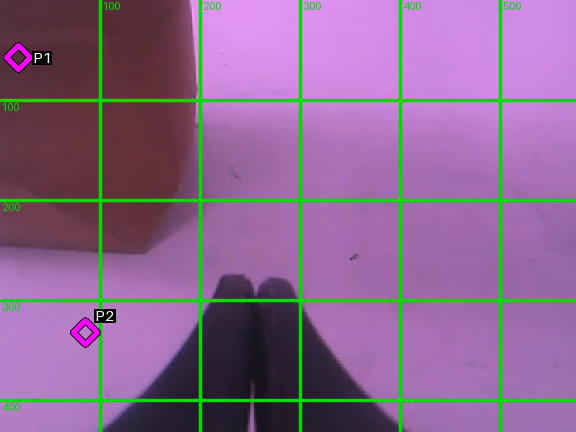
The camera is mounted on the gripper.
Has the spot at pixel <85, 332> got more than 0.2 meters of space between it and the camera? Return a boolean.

true

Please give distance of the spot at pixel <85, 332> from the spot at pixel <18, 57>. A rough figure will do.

0.14 meters

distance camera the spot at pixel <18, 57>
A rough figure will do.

0.27 meters

